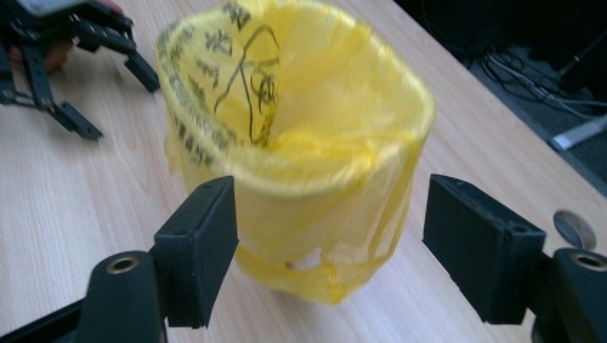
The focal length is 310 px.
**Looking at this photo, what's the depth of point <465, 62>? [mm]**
1573mm

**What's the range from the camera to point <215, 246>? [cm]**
7.6cm

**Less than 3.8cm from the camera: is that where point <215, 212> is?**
no

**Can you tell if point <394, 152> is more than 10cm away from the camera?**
yes

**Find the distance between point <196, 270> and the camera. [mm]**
65mm

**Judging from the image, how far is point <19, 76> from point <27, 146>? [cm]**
6.1cm

